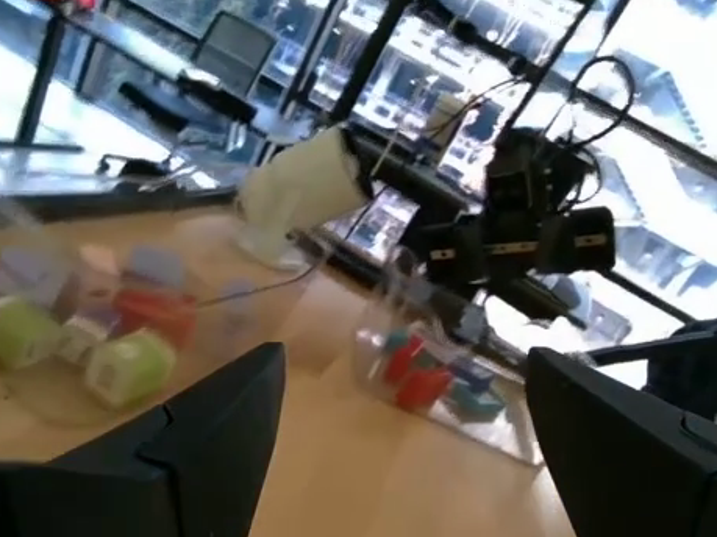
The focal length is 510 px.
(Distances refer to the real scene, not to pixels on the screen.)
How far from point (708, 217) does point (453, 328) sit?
302.8 centimetres

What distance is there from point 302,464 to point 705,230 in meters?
3.42

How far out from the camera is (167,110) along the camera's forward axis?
2.63m

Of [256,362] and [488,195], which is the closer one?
[256,362]

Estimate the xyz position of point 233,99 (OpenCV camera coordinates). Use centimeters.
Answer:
(-48.5, -65.8, 196.8)

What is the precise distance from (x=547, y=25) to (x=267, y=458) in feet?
10.59

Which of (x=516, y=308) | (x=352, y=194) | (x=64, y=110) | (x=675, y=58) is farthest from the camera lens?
(x=64, y=110)

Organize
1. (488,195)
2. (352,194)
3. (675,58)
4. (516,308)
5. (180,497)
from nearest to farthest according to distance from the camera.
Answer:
(180,497), (488,195), (352,194), (516,308), (675,58)

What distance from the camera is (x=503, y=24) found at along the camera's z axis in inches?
113.13

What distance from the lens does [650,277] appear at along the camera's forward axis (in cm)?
315.9

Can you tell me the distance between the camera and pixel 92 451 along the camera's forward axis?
0.06 meters

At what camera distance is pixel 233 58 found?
2.94m

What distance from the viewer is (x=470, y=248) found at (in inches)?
20.35

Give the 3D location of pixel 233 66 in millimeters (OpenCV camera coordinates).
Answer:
(-724, -1171, 2936)

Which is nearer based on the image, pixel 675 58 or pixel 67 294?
pixel 67 294

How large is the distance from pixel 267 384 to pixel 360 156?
0.59 m

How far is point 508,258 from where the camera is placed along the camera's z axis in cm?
51.8

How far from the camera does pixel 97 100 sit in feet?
11.73

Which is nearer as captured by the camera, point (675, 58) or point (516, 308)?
point (516, 308)

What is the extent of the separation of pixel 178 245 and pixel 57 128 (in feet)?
10.03

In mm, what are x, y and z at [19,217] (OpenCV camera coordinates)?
(-184, -27, 271)

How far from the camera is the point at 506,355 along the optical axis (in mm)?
709

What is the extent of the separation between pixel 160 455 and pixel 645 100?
3.48 meters
